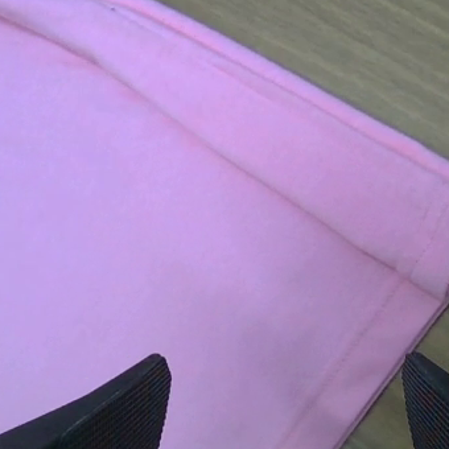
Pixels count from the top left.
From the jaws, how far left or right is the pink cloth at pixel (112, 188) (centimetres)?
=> 8.7 to the left
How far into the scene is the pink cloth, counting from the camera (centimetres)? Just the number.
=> 25.4
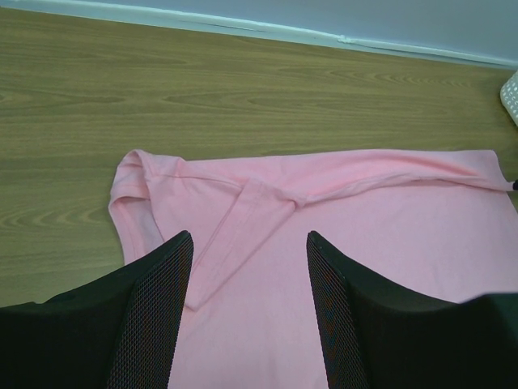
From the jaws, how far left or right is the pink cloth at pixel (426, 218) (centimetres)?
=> 25.3 to the right
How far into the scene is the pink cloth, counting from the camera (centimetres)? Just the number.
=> 47.0
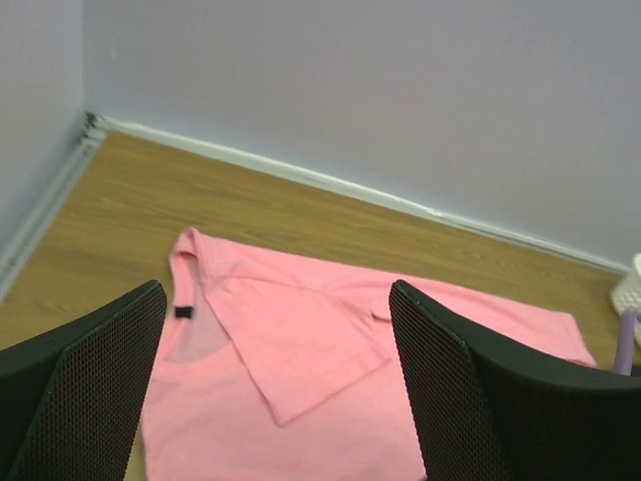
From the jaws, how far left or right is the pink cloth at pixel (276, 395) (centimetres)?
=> 1.2 to the left
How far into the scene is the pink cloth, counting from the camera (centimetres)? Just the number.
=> 44.4
